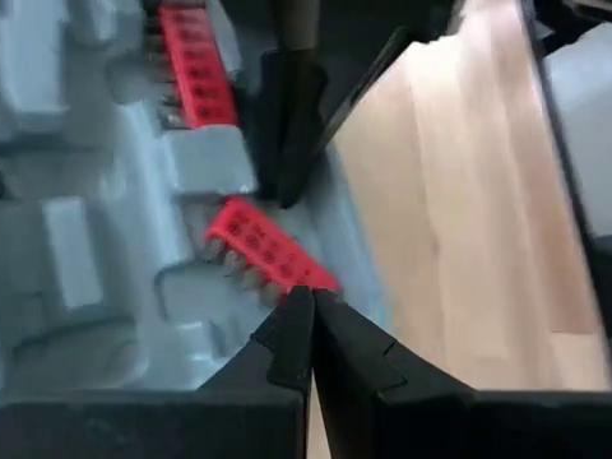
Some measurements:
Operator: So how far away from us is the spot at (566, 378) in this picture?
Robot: 23.8 cm
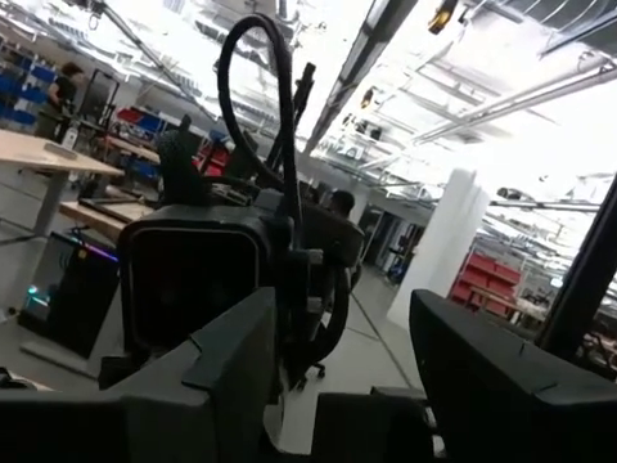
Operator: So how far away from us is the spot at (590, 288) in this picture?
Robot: 24.8 cm
